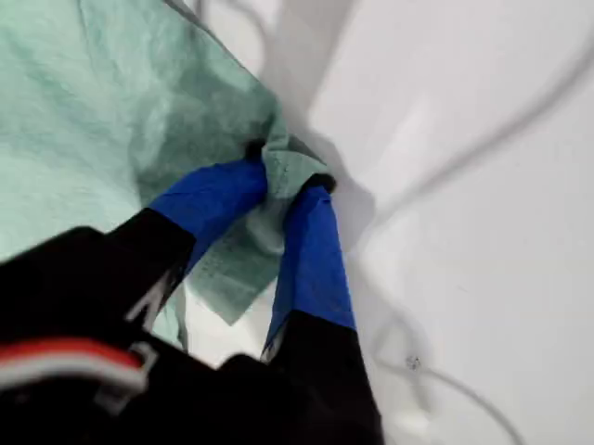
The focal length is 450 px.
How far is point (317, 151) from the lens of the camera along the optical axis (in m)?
0.175

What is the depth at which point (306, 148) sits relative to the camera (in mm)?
175

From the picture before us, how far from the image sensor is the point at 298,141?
0.175 metres
